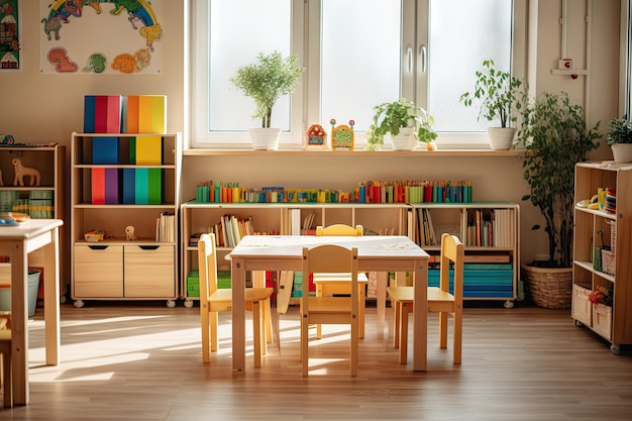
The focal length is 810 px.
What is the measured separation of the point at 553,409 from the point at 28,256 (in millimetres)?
3050

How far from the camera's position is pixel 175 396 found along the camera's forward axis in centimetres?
407

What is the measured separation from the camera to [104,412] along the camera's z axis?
3.82 m

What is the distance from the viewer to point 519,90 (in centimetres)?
680

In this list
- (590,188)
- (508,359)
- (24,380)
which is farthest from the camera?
(590,188)

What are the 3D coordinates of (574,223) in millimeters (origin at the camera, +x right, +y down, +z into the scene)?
(1861, 94, 5832)

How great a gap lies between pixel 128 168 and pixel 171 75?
33.2 inches

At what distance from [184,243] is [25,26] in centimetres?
219

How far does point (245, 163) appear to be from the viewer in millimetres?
6801

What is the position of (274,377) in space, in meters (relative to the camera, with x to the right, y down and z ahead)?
(-0.23, 0.91, 4.41)

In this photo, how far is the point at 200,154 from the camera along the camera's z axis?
6.60 meters

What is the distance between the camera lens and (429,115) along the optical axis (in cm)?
686

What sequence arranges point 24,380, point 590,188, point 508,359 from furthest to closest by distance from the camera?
point 590,188 > point 508,359 > point 24,380

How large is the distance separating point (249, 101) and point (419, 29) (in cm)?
154

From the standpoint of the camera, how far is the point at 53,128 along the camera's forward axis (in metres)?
6.67

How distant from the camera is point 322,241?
5.16 meters

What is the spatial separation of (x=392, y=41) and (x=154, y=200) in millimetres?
2374

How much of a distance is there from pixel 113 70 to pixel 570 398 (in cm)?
439

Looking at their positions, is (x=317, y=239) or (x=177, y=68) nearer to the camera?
(x=317, y=239)

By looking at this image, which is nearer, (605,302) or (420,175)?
(605,302)

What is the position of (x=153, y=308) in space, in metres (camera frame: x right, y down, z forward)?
(-1.26, 0.76, 6.33)

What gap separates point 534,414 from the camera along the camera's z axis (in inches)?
150
